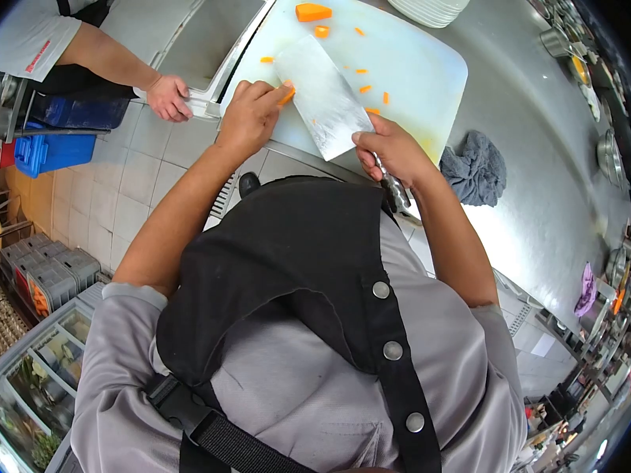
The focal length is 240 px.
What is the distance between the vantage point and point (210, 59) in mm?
700

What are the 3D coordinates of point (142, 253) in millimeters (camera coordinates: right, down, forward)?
(-212, 19, 244)

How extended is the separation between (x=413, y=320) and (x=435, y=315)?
2.2 centimetres

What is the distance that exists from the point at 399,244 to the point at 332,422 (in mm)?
191

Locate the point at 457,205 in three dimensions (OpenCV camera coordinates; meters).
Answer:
(0.194, -0.044, 0.290)

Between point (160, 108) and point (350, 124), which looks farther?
point (160, 108)

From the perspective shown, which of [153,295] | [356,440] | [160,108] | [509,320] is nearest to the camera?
[356,440]

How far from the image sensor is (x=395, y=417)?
0.119 metres

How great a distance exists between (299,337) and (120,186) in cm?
152.6

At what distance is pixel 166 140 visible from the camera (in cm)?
106.9

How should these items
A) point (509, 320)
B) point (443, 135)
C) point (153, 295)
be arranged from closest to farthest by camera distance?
point (153, 295), point (443, 135), point (509, 320)

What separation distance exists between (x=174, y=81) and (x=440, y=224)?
2.175 feet

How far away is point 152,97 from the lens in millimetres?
456

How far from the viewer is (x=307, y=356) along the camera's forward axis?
0.158 meters

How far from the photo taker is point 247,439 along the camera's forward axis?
0.330 feet

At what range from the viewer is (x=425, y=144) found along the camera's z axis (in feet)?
1.248

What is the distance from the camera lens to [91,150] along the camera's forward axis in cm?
95.4

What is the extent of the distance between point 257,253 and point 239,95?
25.0cm

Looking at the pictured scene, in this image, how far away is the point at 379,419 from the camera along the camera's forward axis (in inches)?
4.48

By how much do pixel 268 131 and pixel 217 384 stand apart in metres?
0.333

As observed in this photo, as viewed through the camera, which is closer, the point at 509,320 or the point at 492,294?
the point at 492,294

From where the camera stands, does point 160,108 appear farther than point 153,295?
Yes

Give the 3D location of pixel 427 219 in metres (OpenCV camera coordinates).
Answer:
(0.162, -0.026, 0.326)
